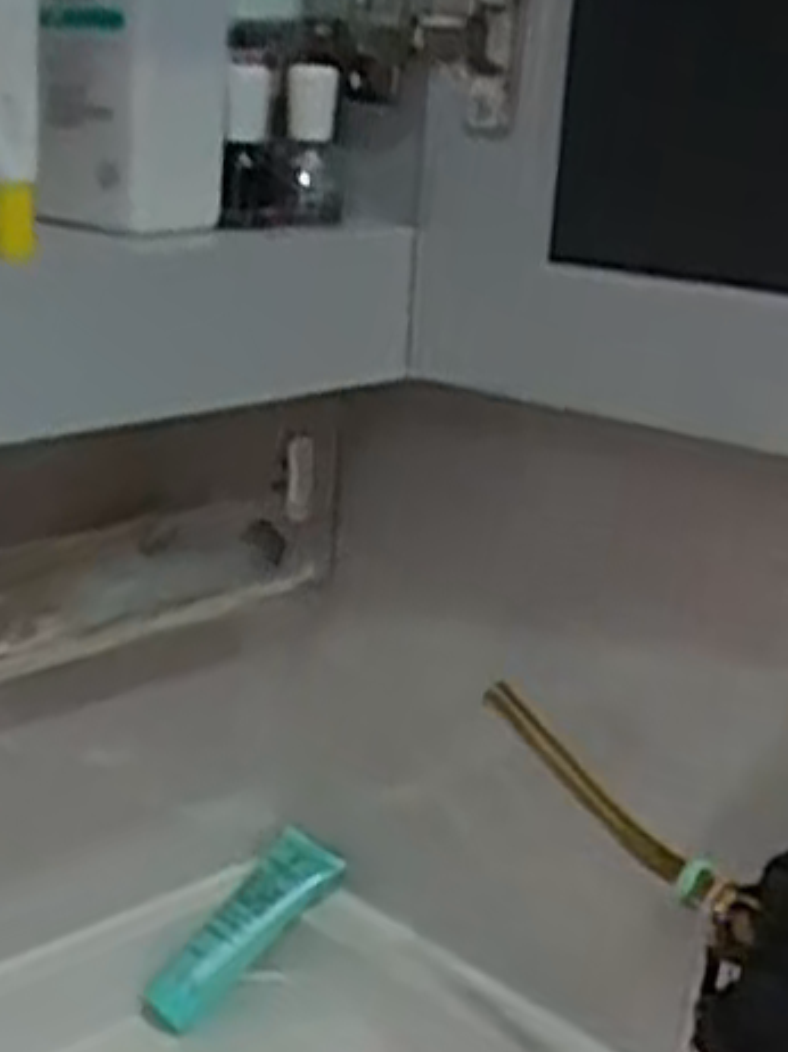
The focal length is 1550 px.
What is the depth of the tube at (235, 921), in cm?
80.1
